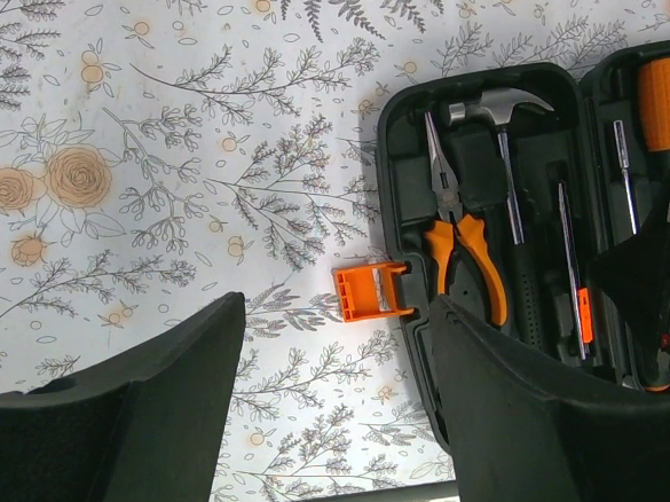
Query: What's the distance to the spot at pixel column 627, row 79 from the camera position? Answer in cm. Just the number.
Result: 31.2
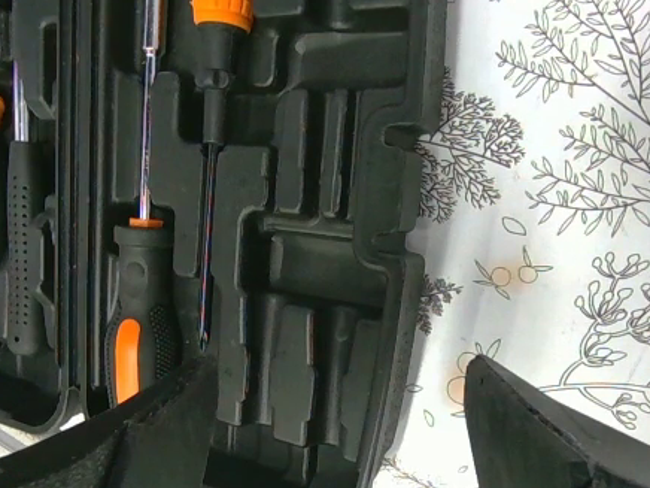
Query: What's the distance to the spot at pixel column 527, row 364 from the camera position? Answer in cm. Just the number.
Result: 19.1
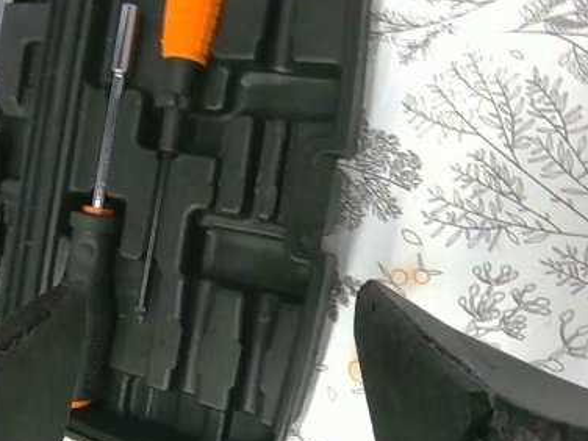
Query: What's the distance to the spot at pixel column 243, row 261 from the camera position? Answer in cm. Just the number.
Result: 27.5
